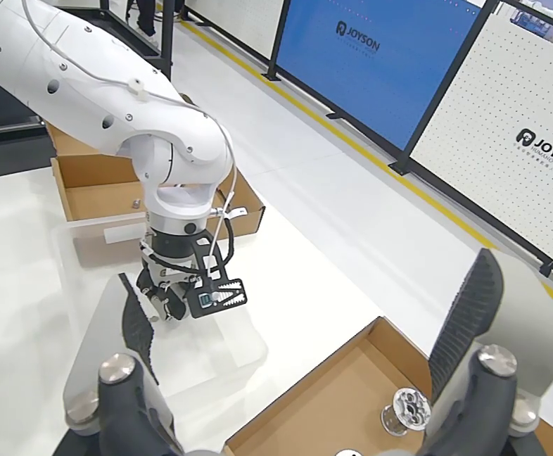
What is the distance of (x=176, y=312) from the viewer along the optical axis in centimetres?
47.4

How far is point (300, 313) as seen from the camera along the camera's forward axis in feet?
1.897

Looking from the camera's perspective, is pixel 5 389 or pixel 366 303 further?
pixel 366 303

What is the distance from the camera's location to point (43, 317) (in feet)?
1.590

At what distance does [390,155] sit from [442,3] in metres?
0.940

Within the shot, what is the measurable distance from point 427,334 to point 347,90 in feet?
5.531

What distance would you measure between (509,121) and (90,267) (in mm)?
1917

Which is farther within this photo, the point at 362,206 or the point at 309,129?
the point at 309,129

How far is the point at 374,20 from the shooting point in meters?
2.037

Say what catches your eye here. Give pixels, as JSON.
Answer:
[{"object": "clear tray", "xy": [247, 354]}]

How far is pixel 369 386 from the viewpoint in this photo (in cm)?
50.8

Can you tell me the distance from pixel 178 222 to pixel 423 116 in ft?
6.317

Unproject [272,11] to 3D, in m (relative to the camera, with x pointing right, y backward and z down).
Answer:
(-0.048, -2.593, -1.605)

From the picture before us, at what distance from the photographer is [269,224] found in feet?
2.368

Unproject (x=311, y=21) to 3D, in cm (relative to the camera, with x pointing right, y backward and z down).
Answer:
(22.4, -237.2, -141.4)

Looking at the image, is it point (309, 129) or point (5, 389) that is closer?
point (5, 389)

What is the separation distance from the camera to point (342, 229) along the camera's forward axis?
167.5 centimetres

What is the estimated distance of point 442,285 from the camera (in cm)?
153.6
